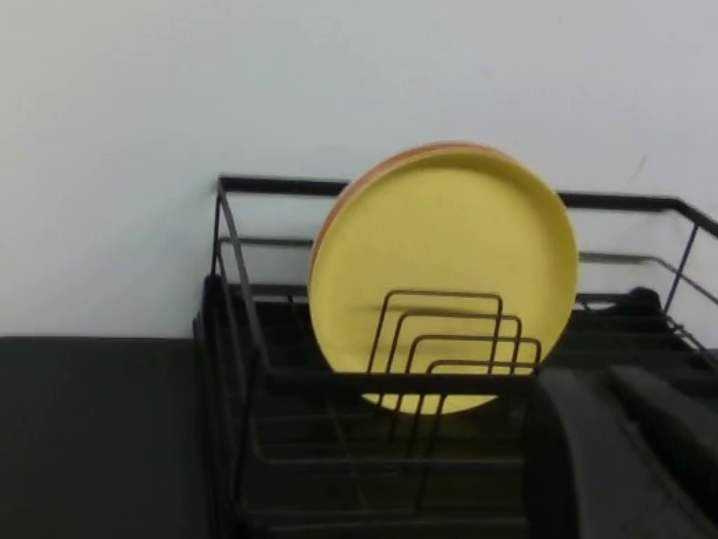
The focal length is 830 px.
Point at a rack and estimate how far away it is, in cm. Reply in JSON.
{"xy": [306, 480], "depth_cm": 55.4}
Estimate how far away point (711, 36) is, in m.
0.683
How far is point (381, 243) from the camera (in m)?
0.618
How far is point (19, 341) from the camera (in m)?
0.738
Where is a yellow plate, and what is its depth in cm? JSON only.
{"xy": [447, 215], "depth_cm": 61.7}
